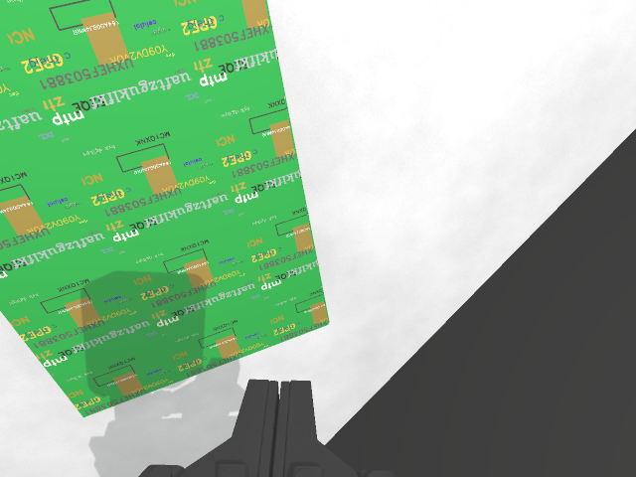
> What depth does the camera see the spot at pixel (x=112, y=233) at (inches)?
Somewhere near 7.6 in.
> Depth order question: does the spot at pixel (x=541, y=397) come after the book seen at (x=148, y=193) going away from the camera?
Yep
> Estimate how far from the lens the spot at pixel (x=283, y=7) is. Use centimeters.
19.0 cm, roughly.
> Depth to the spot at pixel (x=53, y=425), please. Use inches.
10.4 in or so.
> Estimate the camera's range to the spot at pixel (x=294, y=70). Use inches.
8.1 in, roughly.
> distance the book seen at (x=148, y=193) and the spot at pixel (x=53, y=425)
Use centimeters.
Somewhere around 16.2 cm.
